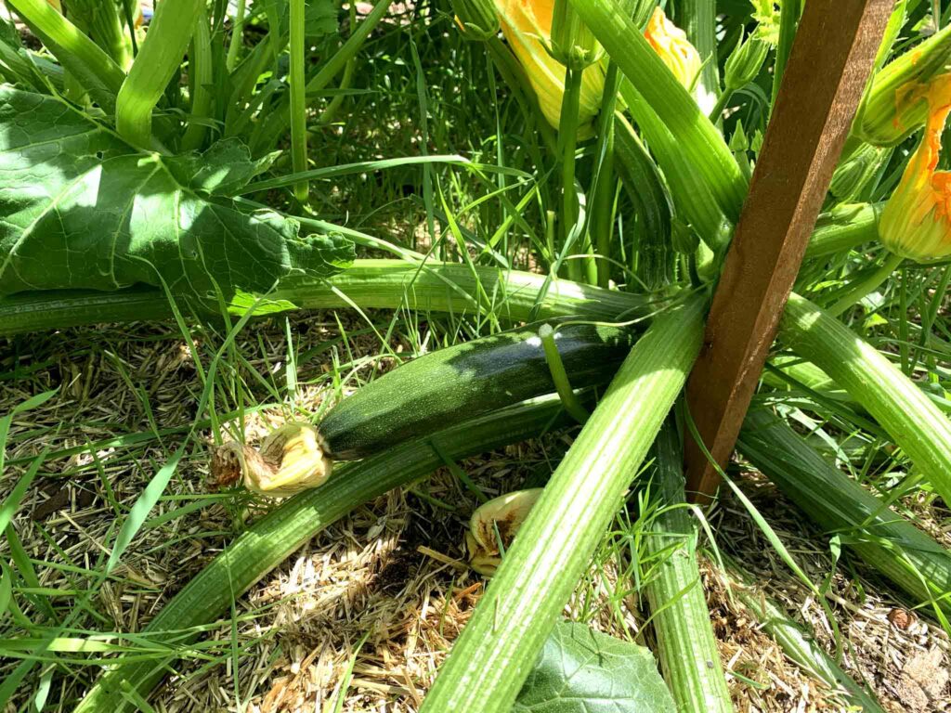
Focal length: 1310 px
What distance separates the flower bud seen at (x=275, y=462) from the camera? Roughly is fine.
Around 29 in.

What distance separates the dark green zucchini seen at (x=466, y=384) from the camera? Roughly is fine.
Around 30 in.

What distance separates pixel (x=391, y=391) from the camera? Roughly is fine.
Around 30 in.

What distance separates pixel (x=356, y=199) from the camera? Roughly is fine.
Around 39 in.

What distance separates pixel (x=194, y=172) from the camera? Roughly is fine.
Around 31 in.

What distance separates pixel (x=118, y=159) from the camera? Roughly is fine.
Around 31 in.

